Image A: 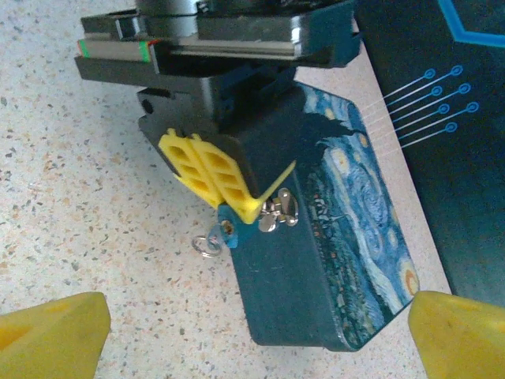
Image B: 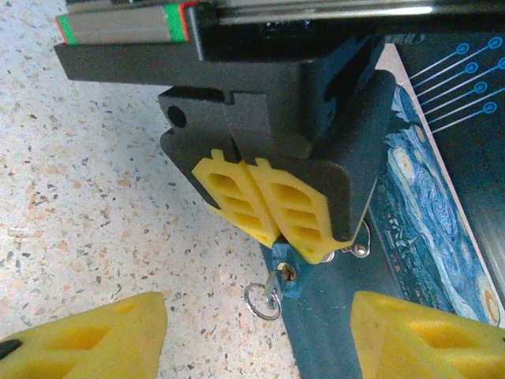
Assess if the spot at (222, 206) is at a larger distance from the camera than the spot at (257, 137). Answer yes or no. Yes
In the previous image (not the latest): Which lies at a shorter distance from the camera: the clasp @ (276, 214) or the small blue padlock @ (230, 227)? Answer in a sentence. The small blue padlock is nearer.
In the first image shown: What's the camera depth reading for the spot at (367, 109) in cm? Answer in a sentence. The camera is 52.5cm from the spot at (367, 109).
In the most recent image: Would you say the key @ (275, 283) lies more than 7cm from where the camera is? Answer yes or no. Yes
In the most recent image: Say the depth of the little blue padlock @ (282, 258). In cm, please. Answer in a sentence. The camera is 11.5cm from the little blue padlock @ (282, 258).
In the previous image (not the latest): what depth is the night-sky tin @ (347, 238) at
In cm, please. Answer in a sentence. That's 19.7cm.
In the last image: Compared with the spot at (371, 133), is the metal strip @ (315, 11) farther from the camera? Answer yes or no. No
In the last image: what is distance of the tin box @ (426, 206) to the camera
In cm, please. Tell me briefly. 17.9cm, roughly.
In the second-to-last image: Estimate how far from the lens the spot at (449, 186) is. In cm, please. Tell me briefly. 54.9cm, roughly.
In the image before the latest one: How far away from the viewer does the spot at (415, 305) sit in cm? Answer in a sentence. The depth is 9.1cm.
